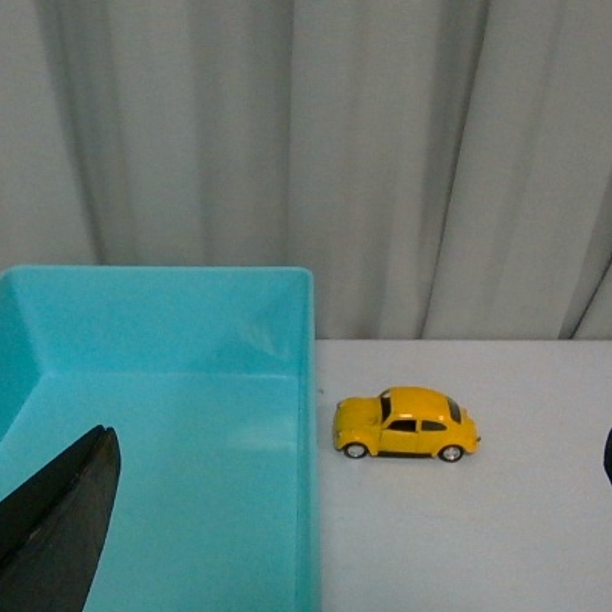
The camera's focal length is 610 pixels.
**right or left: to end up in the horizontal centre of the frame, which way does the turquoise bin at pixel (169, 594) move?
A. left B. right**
B. right

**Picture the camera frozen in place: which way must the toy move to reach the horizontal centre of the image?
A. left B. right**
A. left

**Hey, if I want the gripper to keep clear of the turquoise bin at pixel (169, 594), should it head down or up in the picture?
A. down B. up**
B. up

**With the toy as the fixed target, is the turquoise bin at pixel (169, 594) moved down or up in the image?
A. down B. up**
B. up

